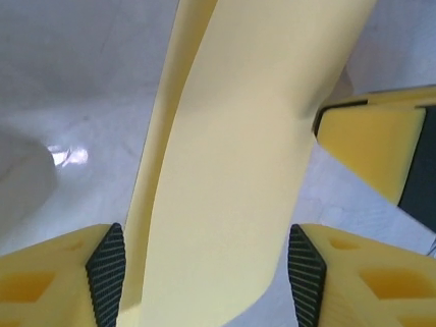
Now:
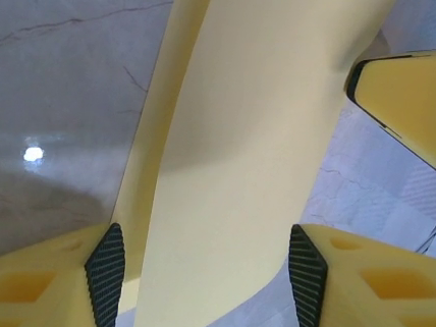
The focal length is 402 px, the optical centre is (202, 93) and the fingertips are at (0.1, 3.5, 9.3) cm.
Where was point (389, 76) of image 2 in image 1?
[341, 124]
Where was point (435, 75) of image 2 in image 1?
[378, 123]
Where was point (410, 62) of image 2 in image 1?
[359, 111]
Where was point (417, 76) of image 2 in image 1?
[364, 123]
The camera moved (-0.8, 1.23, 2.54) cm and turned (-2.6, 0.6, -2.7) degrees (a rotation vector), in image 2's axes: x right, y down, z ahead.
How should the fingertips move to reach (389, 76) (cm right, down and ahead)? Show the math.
In image 1: (341, 124)
Lens distortion: small
Without the rotation = (341, 124) rotated by (2.6, -0.6, 2.7) degrees = (335, 112)
Parallax in x = 335 − 389 = -54 px
Pixels from centre = 335 − 202 = 133 px
Depth = (focal length × move right − pixels from centre × move ahead) ÷ parallax = (402 × (-0.8) − 133 × 2.54) ÷ (-54) = (-321.6 − 337.82) ÷ (-54) = -659.42 ÷ (-54) = 12.2 cm
Right of the camera = (x − centre x) × depth ÷ focal length = (389 − 202) × 12.2 ÷ 402 = 5.7 cm
Down from the camera = (y − centre y) × depth ÷ focal length = (76 − 93) × 12.2 ÷ 402 = -0.5 cm
Offset = (right, down, depth) − fingertips = (5.7, -0.5, 12.2) − (0.1, 3.5, 9.3) = (5.6, -4.0, 2.9) cm
Would the fingertips close on that exact spot? no
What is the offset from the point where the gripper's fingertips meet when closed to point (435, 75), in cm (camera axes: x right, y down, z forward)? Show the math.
In image 1: (378, 123)
Lens distortion: small
Without the rotation = (378, 123) rotated by (2.6, -0.6, 2.7) degrees = (371, 113)
Parallax in x = 371 − 435 = -64 px
Pixels from centre = 371 − 202 = 169 px
Depth = (focal length × move right − pixels from centre × move ahead) ÷ parallax = (402 × (-0.8) − 169 × 2.54) ÷ (-64) = (-321.6 − 429.26) ÷ (-64) = -750.86 ÷ (-64) = 11.7 cm
Right of the camera = (x − centre x) × depth ÷ focal length = (435 − 202) × 11.7 ÷ 402 = 6.8 cm
Down from the camera = (y − centre y) × depth ÷ focal length = (75 − 93) × 11.7 ÷ 402 = -0.5 cm
Offset = (right, down, depth) − fingertips = (6.8, -0.5, 11.7) − (0.1, 3.5, 9.3) = (6.7, -4.0, 2.4) cm
Would the fingertips close on that exact spot? no
